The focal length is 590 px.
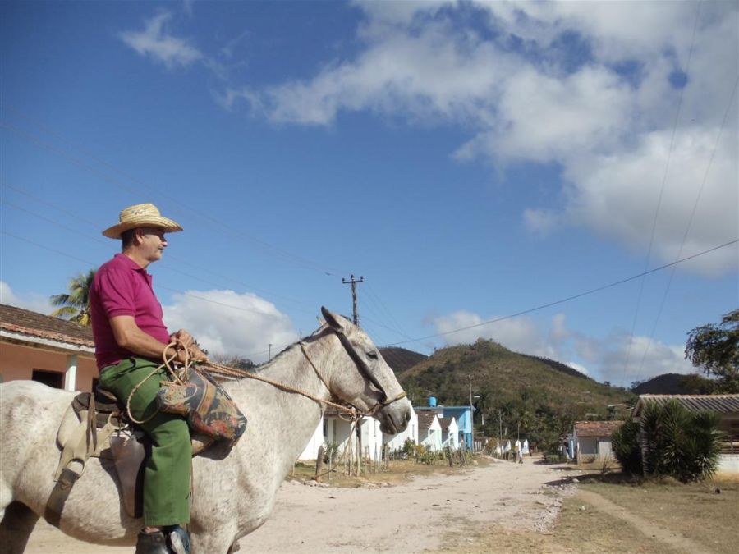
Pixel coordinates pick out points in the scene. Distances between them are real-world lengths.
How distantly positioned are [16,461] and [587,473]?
1389 inches

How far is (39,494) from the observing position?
3.16 m

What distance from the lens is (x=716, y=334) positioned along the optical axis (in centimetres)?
4381

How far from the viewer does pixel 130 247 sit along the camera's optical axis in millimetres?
3688

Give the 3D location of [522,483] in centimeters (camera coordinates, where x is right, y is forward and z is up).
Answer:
(736, 2845, -991)

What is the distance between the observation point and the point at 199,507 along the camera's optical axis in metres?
3.33

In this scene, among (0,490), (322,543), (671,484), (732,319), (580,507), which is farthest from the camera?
(732,319)

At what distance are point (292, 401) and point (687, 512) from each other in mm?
14954

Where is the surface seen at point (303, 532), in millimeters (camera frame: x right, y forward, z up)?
(-1281, 11477, -4950)

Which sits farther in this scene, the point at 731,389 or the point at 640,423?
the point at 731,389

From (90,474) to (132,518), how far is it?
1.08 ft

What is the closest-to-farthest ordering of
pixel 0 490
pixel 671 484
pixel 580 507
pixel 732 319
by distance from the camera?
pixel 0 490 → pixel 580 507 → pixel 671 484 → pixel 732 319

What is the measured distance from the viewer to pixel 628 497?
1917 centimetres

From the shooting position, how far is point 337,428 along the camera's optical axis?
40.3 meters

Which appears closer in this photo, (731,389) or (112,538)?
(112,538)

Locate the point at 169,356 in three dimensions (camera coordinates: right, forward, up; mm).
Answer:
(-1184, 3506, -472)

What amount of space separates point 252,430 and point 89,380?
15.3 metres

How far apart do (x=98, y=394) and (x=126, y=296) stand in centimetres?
58

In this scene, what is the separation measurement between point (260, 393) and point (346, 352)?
70cm

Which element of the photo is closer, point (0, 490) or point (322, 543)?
point (0, 490)

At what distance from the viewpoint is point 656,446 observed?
2436 centimetres

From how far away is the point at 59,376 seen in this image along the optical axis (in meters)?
15.9

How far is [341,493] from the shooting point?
20.4m
